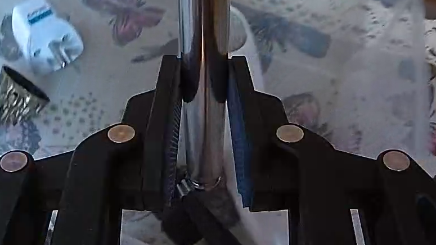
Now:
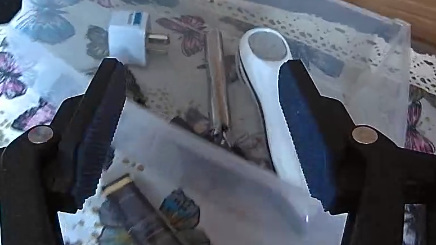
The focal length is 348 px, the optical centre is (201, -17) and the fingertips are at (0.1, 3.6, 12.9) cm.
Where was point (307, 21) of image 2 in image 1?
out of view
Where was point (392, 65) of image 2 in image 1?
[395, 36]
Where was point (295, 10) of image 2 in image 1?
out of view
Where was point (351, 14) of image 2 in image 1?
out of view
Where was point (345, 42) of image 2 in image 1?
[330, 10]
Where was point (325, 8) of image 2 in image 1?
out of view
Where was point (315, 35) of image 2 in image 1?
[290, 2]
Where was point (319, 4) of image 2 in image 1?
out of view
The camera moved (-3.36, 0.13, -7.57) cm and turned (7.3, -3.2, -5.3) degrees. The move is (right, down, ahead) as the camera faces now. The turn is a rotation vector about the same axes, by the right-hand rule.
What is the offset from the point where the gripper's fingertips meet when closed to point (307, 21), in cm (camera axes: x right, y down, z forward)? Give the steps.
Match in image 1: out of view, so can't triangulate
Depth by eye ≈ 30.8 cm
Right of the camera ≈ 9.8 cm
Down from the camera ≈ 3.6 cm
Offset = (right, down, depth) - fingertips = (9.8, 3.6, 30.8) - (0.1, 3.6, 12.9) = (9.7, 0.0, 17.9) cm
If I closed now, would that point be between the fingertips? no
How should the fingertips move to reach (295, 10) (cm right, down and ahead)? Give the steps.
Match in image 1: out of view, so can't triangulate
Depth by eye ≈ 29.6 cm
Right of the camera ≈ 8.3 cm
Down from the camera ≈ 2.4 cm
Offset = (right, down, depth) - fingertips = (8.3, 2.4, 29.6) - (0.1, 3.6, 12.9) = (8.2, -1.2, 16.7) cm
If I closed now, would that point be between the fingertips? no
